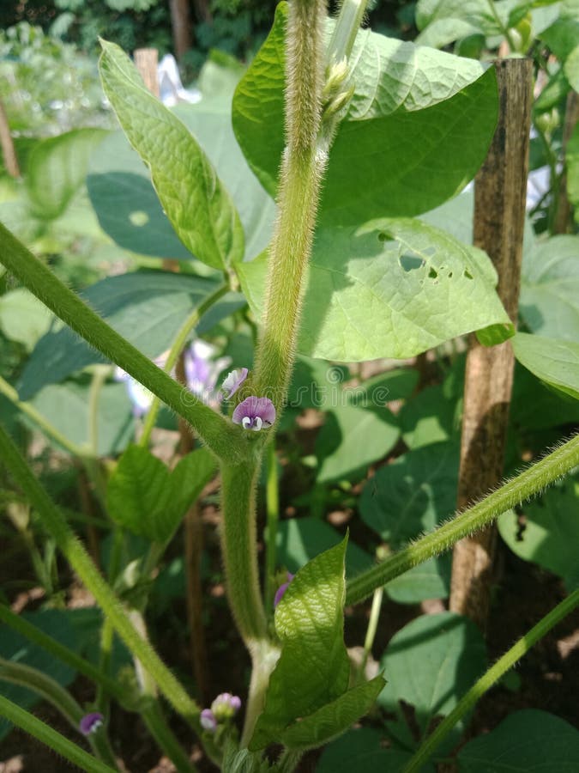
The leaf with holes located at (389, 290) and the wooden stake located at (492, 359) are 7.5 cm apart.
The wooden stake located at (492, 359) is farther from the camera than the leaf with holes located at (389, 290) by 6.3 cm.
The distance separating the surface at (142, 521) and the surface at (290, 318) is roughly 9.7 cm.
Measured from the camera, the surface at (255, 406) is 23.8 cm away.
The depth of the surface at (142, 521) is 30.6 cm.
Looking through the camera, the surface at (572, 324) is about 32.0 cm away.
